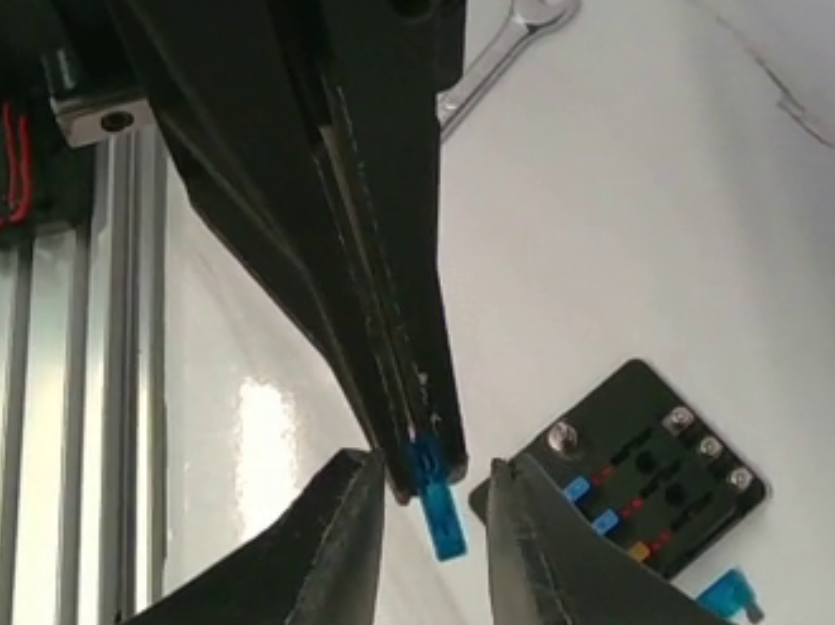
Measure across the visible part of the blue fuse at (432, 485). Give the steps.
True size ≈ 2.0 cm
Edge pixels: (419, 439), (454, 558)
Size in pixels = √((454 - 419)² + (558 - 439)²) = 124 px
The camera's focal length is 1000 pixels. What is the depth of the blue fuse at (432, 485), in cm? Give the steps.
Distance from the camera = focal length · true size / size in pixels = 1000 · 2.0 / 124 = 16.1 cm
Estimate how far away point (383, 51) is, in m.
0.143
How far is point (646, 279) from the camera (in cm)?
38.2
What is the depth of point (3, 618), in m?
0.390
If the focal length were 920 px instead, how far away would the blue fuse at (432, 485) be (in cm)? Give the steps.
Distance from the camera = focal length · true size / size in pixels = 920 · 2.0 / 124 = 14.8 cm
